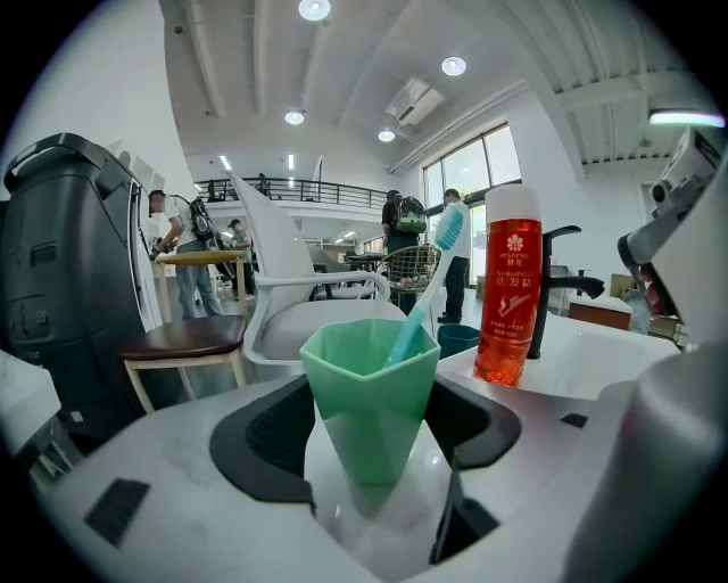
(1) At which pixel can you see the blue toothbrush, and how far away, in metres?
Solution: (x=408, y=333), 0.10 m
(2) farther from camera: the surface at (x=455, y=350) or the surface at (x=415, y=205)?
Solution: The surface at (x=415, y=205).
